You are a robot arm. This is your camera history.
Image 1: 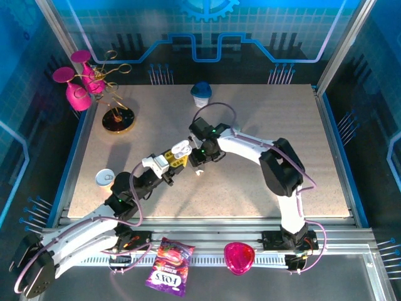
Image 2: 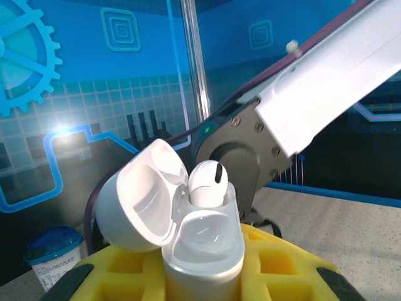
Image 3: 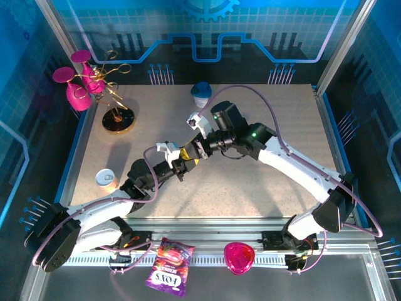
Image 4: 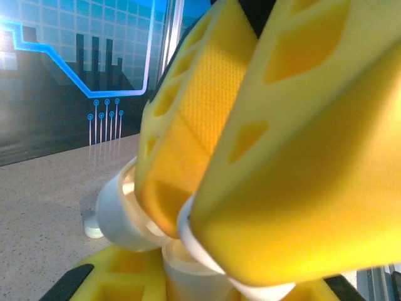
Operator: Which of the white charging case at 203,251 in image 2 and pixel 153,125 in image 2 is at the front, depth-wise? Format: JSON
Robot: {"result": "white charging case at 203,251 in image 2"}
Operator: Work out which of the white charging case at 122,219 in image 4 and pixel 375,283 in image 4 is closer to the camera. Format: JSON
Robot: {"result": "white charging case at 122,219 in image 4"}
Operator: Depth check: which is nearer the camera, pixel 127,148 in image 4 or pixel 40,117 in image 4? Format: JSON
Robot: {"result": "pixel 40,117 in image 4"}
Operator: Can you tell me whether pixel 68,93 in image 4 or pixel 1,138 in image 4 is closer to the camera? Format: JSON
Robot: {"result": "pixel 1,138 in image 4"}
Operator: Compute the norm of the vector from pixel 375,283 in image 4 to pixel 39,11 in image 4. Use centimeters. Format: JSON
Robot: {"result_cm": 83.6}
